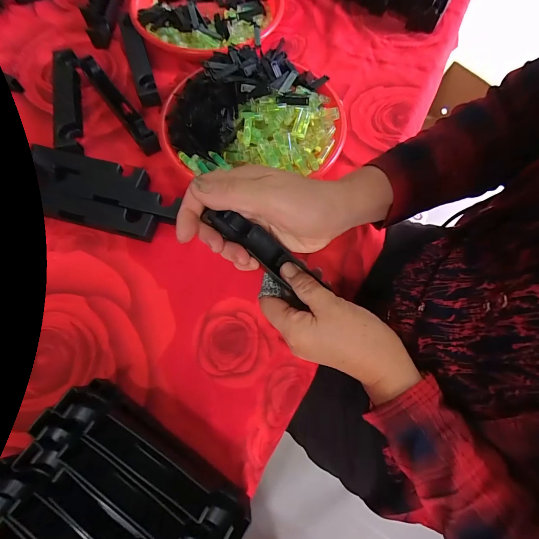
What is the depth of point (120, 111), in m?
0.432
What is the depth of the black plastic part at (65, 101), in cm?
45.4
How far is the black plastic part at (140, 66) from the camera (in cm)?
48.2
